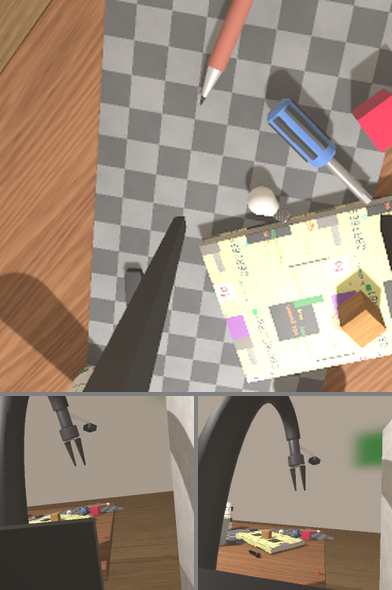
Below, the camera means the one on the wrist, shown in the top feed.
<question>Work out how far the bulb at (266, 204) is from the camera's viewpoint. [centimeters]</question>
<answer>35.9 cm.</answer>
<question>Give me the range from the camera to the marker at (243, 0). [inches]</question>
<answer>12.2 in.</answer>
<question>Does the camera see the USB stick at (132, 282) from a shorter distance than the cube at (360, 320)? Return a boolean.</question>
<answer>False</answer>
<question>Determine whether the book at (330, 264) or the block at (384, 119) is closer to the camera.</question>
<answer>The block.</answer>
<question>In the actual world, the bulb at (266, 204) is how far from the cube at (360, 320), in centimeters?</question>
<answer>12.7 cm.</answer>
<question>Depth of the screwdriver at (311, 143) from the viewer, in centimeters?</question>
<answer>32.9 cm.</answer>
